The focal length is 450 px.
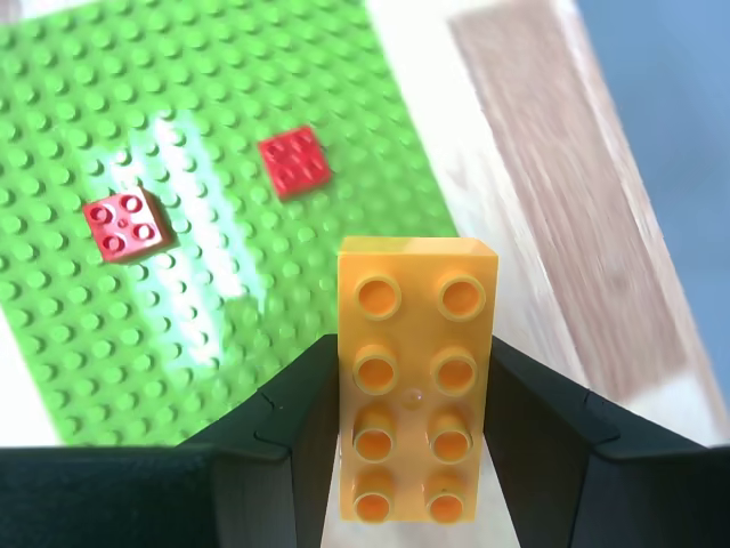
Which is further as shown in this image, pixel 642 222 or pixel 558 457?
pixel 642 222

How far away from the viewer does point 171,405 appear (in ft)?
0.84

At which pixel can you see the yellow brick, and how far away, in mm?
[418, 387], 96 mm

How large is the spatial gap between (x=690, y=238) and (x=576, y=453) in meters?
0.34

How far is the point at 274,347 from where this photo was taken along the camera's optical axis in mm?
268

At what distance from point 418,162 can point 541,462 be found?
0.23 m

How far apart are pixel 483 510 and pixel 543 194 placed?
0.695 feet

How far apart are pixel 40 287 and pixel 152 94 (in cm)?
12.5

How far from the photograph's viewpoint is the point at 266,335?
26.6 cm

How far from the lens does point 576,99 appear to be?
305 mm

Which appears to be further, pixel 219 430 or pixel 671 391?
pixel 671 391

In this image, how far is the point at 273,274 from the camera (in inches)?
10.51

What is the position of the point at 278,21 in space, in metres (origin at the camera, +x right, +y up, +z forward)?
(-0.056, 0.153, 0.270)

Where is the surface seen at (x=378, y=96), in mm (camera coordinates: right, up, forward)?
(3, 111, 282)

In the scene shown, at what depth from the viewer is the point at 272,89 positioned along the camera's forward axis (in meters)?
0.27

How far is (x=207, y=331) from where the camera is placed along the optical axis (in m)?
0.26

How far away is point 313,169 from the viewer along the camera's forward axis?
256 mm

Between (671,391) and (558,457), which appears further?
(671,391)
